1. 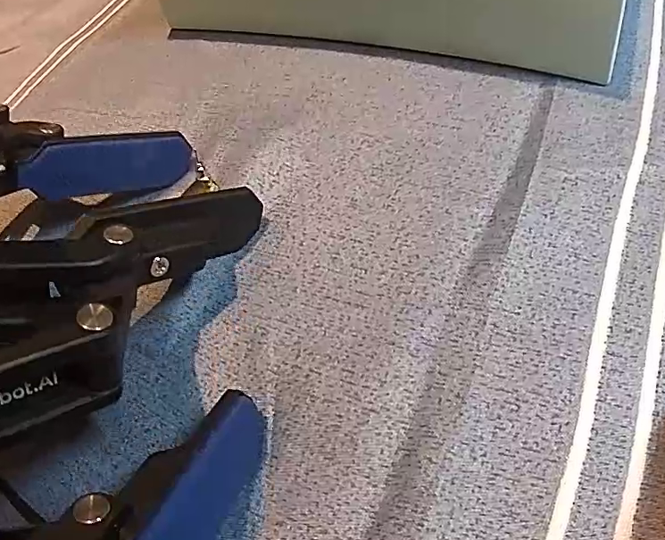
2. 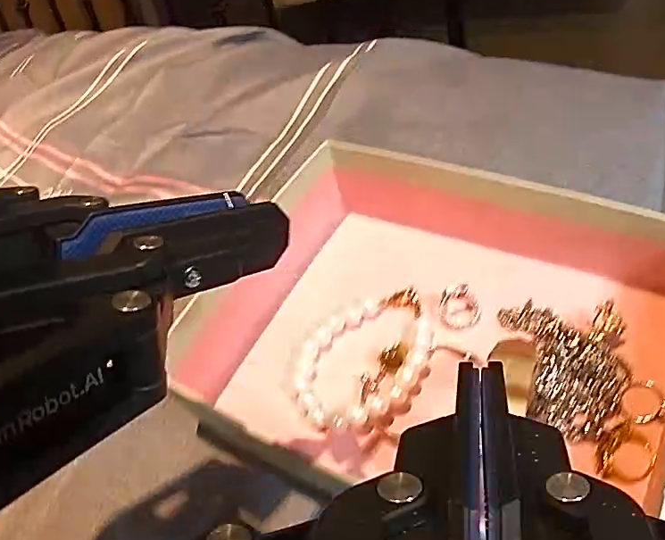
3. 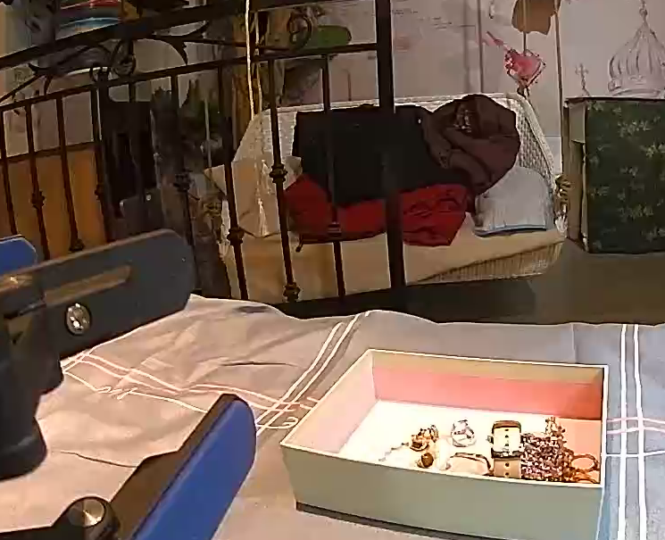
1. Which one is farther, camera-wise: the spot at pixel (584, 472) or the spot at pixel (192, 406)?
The spot at pixel (192, 406)
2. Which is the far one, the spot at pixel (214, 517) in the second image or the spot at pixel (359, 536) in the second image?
The spot at pixel (214, 517) in the second image
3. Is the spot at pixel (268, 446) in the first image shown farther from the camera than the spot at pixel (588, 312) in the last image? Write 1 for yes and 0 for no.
0
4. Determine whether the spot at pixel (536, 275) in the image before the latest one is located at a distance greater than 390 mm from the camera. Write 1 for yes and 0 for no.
0
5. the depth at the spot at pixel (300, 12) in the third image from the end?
195 mm
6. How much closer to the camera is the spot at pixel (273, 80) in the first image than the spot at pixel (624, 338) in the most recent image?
302 mm
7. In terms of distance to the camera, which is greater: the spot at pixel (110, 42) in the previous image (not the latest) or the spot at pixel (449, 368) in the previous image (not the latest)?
The spot at pixel (110, 42) in the previous image (not the latest)
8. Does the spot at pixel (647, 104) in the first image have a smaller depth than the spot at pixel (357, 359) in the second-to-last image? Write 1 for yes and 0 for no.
1
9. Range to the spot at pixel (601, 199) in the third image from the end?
136 mm
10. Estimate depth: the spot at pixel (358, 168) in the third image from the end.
161 mm
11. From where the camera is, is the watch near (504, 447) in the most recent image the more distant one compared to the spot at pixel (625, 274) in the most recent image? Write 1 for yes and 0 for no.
0
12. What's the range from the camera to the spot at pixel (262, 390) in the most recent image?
542 mm
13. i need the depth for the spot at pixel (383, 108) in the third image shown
1052 mm
